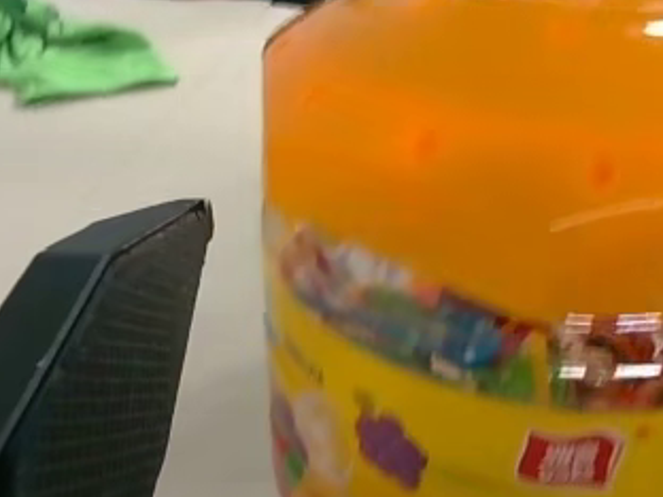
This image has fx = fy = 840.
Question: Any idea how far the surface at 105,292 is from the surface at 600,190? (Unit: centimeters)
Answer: ~7.4 centimeters

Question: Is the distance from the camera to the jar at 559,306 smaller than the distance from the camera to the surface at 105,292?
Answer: no

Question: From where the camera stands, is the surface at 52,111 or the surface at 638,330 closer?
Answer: the surface at 638,330

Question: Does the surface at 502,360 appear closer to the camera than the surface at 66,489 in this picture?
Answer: no

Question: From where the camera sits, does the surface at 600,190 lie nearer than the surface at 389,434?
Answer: yes

